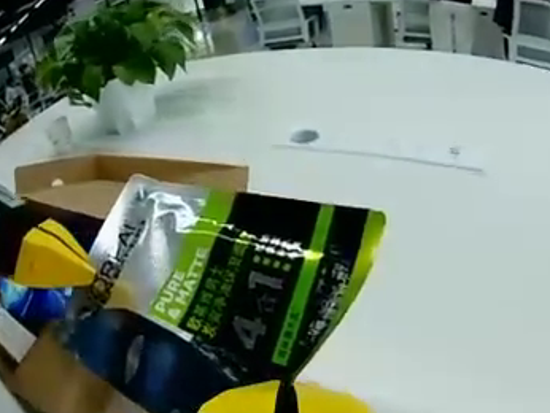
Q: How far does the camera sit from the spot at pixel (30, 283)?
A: ~140 millimeters.
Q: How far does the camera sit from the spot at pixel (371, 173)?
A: ~387 millimeters.
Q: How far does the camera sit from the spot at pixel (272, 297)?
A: ~140 millimeters.
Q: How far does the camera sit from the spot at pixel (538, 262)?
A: ~235 millimeters.
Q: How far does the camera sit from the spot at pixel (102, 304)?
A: ~159 millimeters.
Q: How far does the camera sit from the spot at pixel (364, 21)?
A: ~2564 millimeters.
